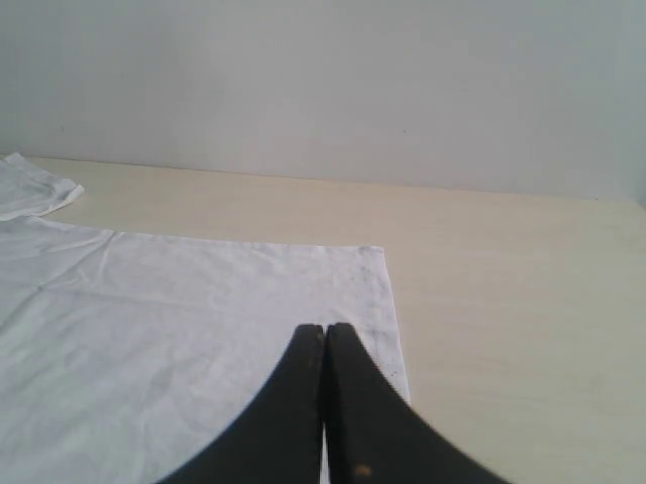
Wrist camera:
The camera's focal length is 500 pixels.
[INFO] the point at (x=119, y=418) depth estimate: 13 in
[INFO] the point at (x=367, y=194) depth estimate: 26 in
[INFO] the point at (x=17, y=307) depth estimate: 16 in
